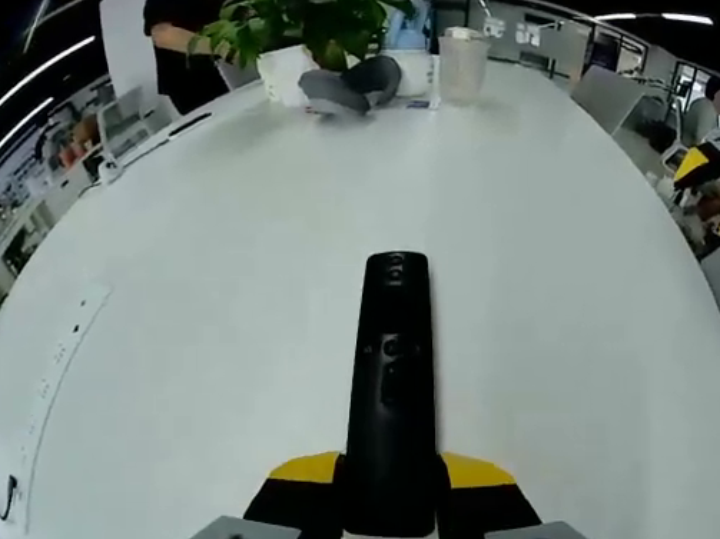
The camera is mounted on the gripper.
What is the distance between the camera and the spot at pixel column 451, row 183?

25.9 cm

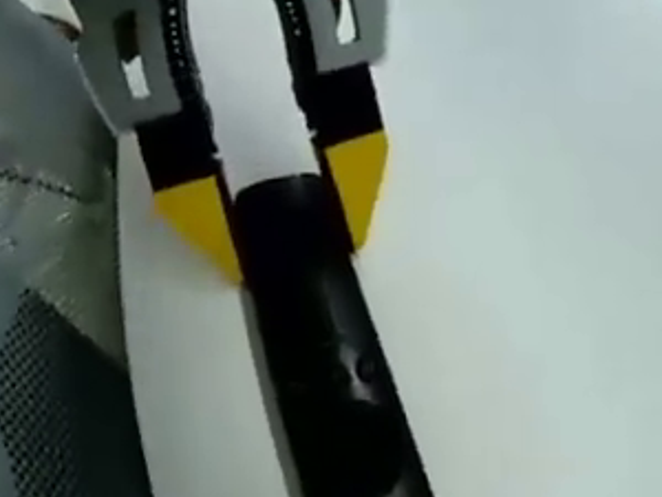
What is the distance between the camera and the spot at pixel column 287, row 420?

14.1 cm

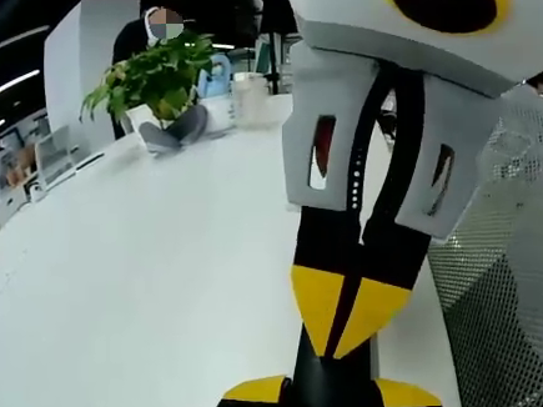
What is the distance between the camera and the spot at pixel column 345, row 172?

8.4 cm

